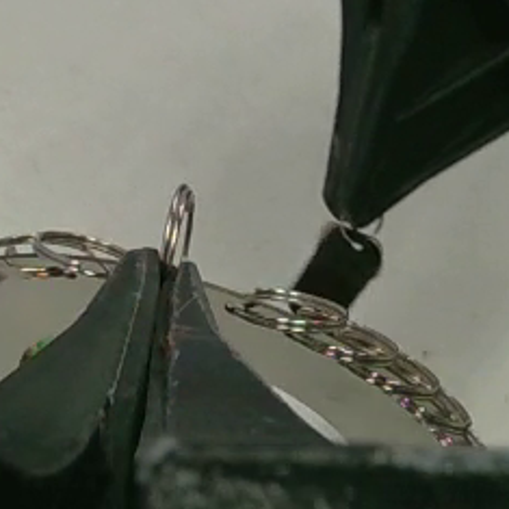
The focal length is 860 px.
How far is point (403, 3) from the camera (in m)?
0.268
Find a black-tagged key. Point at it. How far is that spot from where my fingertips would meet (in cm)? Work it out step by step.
Where the fingertips would meet: pixel (160, 276), depth ≈ 14.9 cm
Black-tagged key: pixel (349, 256), depth ≈ 29.2 cm
Ahead = object depth - fingertip depth = 29.2 - 14.9 = 14.3 cm
Right of the fingertips ≈ 6.0 cm
Down from the fingertips ≈ 1.0 cm
Distance = √(ahead² + right² + down²) = √(14.3² + 6.0² + 1.0²) = 15.5 cm
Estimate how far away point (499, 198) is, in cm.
59.3
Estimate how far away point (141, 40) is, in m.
0.665
